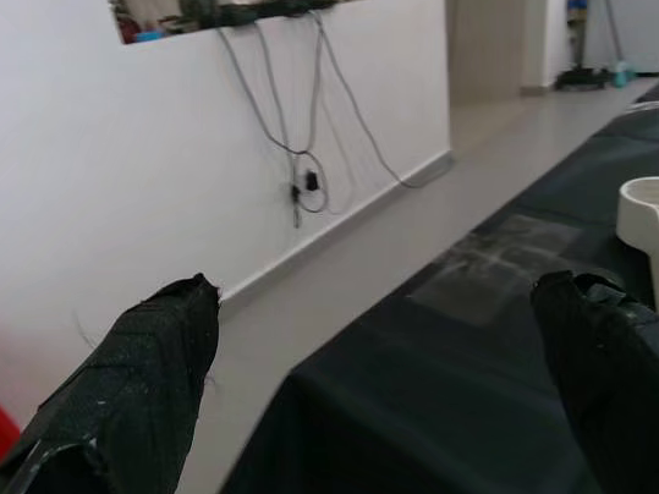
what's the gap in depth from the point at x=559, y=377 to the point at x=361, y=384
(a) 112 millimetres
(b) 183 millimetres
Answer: (b) 183 millimetres
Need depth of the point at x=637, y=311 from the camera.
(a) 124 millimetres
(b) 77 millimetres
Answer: (b) 77 millimetres
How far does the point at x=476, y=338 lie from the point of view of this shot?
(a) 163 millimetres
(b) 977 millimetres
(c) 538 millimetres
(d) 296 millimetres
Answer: (d) 296 millimetres
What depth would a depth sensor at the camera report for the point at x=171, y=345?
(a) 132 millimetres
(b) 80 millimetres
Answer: (b) 80 millimetres
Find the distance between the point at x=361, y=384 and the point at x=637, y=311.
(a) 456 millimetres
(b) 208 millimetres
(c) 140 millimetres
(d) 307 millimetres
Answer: (b) 208 millimetres
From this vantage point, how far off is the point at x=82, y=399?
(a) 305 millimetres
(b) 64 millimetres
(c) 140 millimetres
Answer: (b) 64 millimetres
